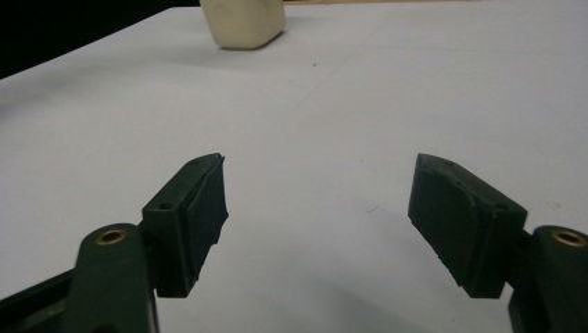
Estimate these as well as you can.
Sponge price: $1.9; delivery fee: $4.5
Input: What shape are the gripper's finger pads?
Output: Blocky, with angled edges
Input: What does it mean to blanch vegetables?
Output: Boil briefly, then cool in ice water
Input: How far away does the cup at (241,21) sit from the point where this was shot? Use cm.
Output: 34.3 cm
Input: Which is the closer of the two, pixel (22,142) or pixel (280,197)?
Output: pixel (280,197)
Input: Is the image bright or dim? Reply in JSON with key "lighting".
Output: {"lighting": "dim"}
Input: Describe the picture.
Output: Two dark gripper fingers are open above a pale, flat surface, with a cream-coloured object partly visible at the top.
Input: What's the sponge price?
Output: $1.9
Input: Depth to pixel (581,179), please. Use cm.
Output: 15.0 cm
